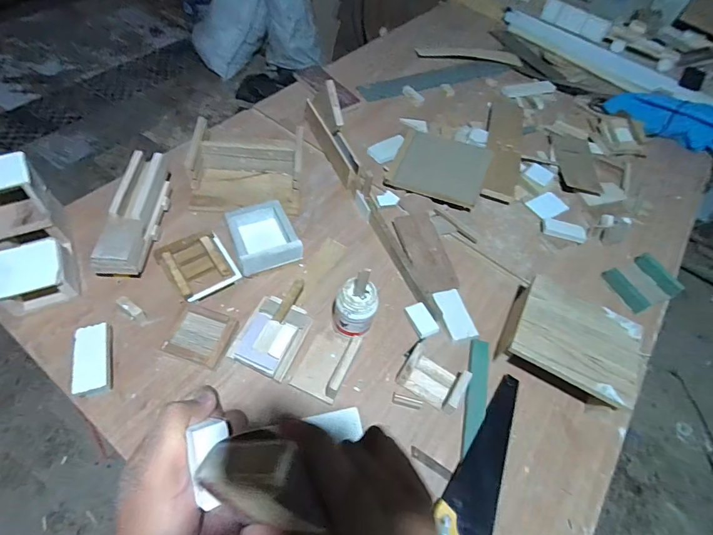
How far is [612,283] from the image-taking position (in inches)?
36.72

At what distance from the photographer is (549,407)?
762 mm

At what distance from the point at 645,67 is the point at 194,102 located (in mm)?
2206

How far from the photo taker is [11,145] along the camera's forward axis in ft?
6.16

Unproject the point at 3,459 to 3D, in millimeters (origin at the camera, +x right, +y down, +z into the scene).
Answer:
(-1072, 584, 1196)

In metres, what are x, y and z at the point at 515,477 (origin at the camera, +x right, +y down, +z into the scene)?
(0.275, 0.364, 0.684)

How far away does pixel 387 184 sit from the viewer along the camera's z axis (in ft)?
3.37

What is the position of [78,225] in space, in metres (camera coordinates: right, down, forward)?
(-0.596, -0.091, 0.844)

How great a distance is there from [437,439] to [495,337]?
247 mm

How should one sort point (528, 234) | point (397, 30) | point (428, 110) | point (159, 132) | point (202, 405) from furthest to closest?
1. point (159, 132)
2. point (397, 30)
3. point (428, 110)
4. point (528, 234)
5. point (202, 405)

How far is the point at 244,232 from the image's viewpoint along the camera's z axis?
860 mm

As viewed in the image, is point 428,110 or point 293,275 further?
point 428,110

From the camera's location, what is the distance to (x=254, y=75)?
236.4 centimetres

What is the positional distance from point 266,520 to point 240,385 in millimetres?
558

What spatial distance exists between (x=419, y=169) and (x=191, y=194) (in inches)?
22.85

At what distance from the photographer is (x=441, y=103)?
1.27 metres

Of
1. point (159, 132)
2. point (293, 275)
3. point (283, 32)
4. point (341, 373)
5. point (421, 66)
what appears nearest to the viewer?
point (341, 373)

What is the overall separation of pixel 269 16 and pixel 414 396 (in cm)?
235.6

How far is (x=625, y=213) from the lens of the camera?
110.1 cm

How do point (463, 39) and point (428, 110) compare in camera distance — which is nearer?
point (428, 110)

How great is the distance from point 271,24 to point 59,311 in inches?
84.55

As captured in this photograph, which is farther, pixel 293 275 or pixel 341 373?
pixel 293 275

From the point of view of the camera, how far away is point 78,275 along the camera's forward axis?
0.79m
